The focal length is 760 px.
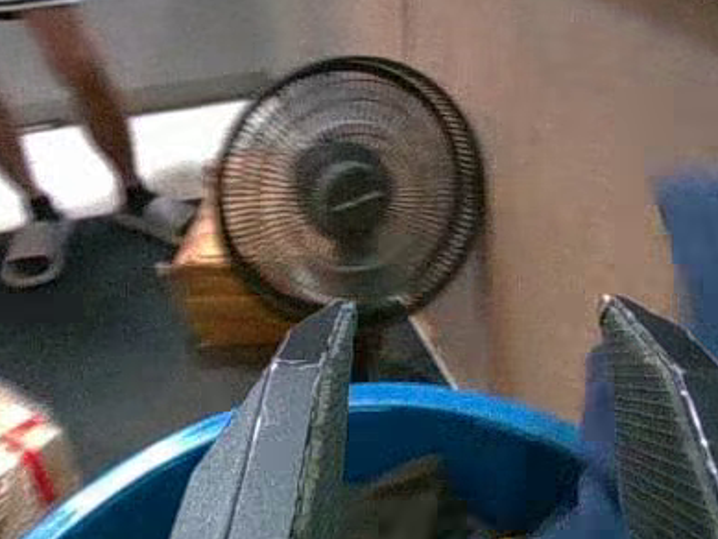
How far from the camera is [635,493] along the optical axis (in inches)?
3.66

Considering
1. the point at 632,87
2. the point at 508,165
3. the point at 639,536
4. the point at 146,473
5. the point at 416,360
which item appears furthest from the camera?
the point at 416,360

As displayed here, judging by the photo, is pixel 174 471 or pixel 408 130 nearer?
pixel 174 471

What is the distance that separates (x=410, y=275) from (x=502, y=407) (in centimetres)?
58.0

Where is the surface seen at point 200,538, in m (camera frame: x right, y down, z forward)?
(-0.014, 0.024, 0.071)

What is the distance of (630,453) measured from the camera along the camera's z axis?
96mm

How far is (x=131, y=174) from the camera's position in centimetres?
139.3

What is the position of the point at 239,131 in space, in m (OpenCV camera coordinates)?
(-0.131, -0.152, 0.830)

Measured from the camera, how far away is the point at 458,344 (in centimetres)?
108.4

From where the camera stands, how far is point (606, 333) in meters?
0.105

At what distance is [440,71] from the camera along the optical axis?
0.949 m

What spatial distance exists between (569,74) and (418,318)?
607mm

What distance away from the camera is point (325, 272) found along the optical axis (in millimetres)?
885

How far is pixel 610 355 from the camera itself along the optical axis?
10.5cm

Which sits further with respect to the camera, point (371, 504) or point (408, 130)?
point (408, 130)

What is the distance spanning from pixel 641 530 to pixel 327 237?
791 mm

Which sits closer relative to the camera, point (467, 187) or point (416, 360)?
point (467, 187)

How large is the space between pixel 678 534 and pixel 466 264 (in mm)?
932

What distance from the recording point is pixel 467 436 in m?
0.329

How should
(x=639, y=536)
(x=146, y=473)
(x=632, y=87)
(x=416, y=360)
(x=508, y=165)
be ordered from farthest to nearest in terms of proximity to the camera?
(x=416, y=360), (x=508, y=165), (x=632, y=87), (x=146, y=473), (x=639, y=536)

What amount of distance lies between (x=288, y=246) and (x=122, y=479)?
56.4 centimetres

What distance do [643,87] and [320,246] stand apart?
41.4 cm

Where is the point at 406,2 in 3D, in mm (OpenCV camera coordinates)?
(65, -358, 996)
